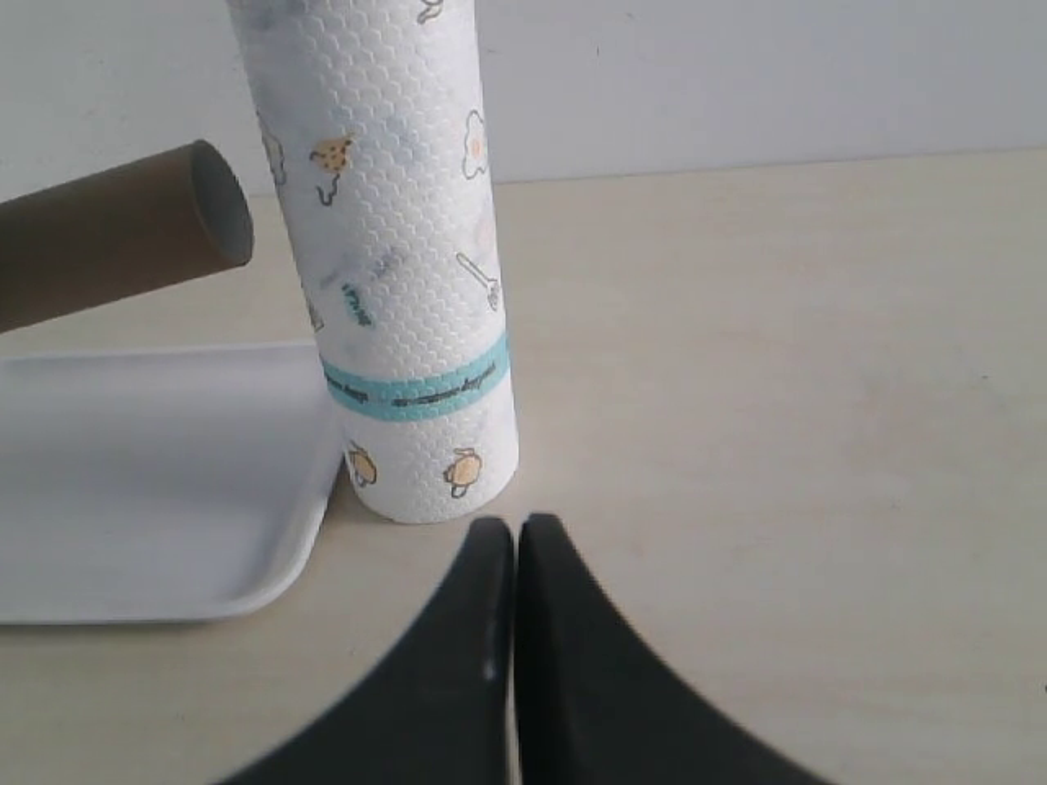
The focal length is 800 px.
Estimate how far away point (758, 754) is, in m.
0.063
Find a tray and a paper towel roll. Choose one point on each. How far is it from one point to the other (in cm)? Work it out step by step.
Tray: pixel (169, 475), depth ~ 40.6 cm
Paper towel roll: pixel (365, 85), depth ~ 25.7 cm
Gap in the image plane ~ 19.2 cm
Depth gap = 40.6 - 25.7 = 14.9 cm
Total distance = sqrt(gap in the image plane**2 + depth gap**2) = sqrt(19.2**2 + 14.9**2) = 24.3 cm
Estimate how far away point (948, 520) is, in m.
0.335
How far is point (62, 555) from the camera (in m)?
0.368
